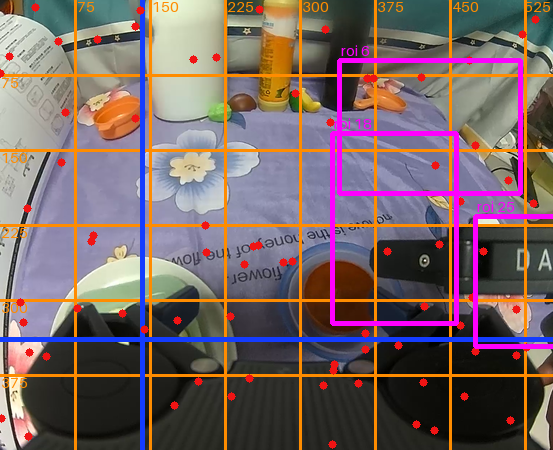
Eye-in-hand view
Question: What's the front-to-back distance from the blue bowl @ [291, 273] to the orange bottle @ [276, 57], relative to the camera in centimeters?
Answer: 14.1 centimetres

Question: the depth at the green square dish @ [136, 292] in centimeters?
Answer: 21.8 centimetres

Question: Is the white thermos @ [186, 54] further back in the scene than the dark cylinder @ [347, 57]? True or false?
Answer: False

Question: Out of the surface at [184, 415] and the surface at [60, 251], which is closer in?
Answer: The surface at [184, 415]

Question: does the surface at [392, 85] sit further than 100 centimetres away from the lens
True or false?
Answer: False

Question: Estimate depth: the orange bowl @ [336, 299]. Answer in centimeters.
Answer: 21.0 centimetres

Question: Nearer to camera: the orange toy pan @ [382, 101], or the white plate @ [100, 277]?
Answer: The white plate

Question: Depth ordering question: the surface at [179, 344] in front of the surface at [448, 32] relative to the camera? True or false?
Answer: True

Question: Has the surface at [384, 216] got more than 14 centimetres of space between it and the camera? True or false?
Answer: True

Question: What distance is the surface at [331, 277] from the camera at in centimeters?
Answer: 21.7 centimetres

